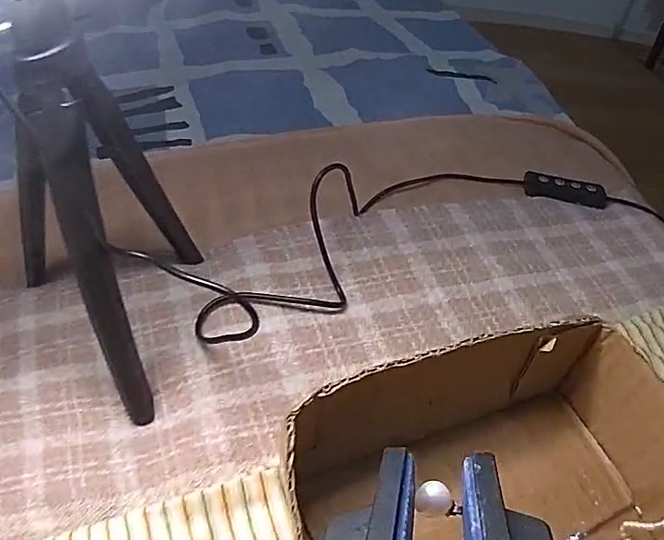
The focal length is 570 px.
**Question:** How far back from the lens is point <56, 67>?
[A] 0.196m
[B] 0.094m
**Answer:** [A] 0.196m

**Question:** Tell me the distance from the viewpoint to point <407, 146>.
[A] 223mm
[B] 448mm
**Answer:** [B] 448mm

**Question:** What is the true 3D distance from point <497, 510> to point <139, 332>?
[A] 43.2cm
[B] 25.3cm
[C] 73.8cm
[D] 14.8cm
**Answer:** [B] 25.3cm

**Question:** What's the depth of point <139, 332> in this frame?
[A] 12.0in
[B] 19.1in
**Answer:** [A] 12.0in

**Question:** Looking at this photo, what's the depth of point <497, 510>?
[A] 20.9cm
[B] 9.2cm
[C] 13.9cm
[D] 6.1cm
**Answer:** [B] 9.2cm

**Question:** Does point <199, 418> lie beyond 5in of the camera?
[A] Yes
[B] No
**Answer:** [A] Yes

